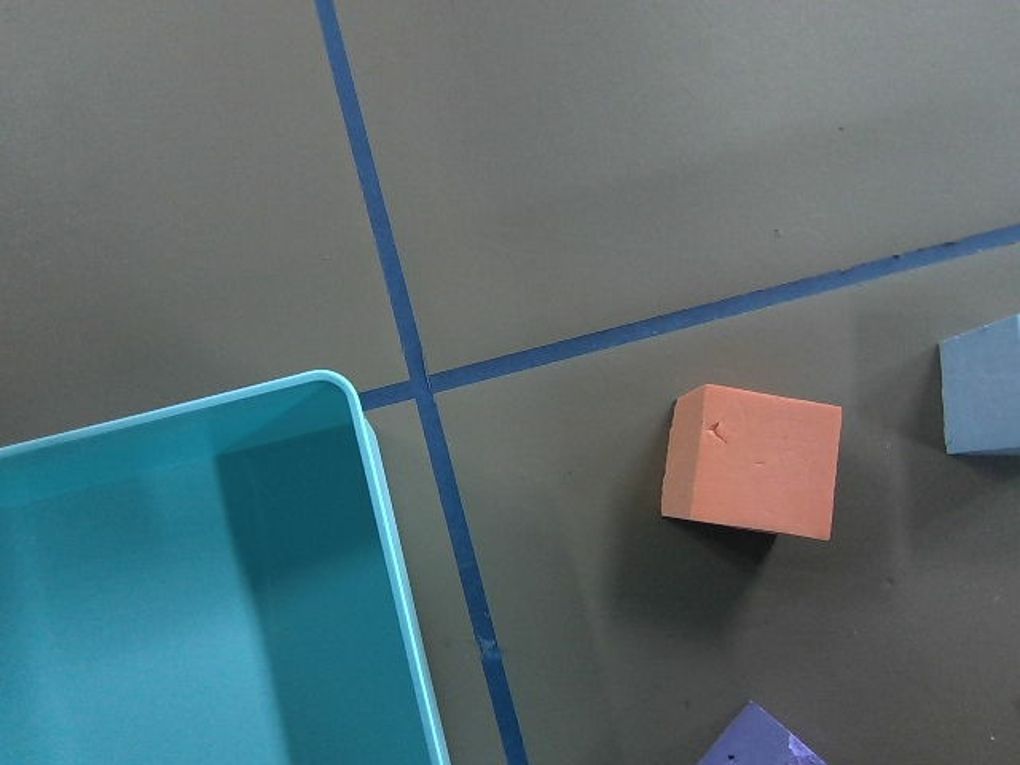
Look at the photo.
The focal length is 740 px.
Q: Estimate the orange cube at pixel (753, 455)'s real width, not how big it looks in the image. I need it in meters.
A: 0.08 meters
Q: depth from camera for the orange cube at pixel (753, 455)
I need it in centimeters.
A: 33 centimeters
